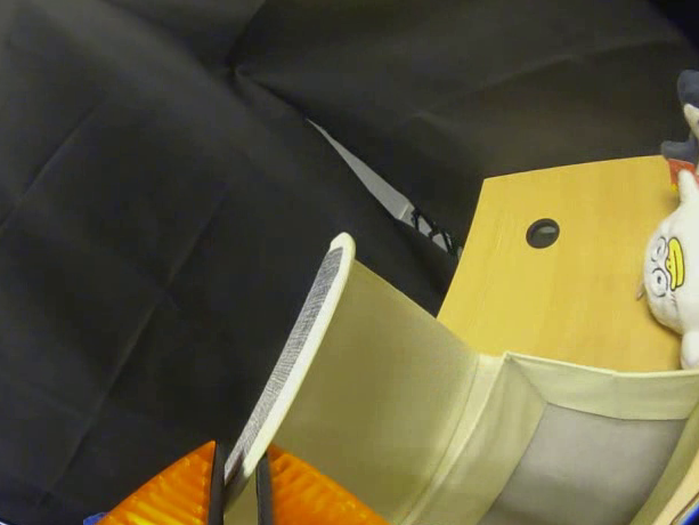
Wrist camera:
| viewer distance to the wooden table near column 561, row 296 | 462 mm |
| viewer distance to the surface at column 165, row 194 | 685 mm |
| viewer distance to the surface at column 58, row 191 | 564 mm |
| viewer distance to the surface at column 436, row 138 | 751 mm |
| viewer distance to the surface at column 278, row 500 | 86 mm |
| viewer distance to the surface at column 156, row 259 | 672 mm |
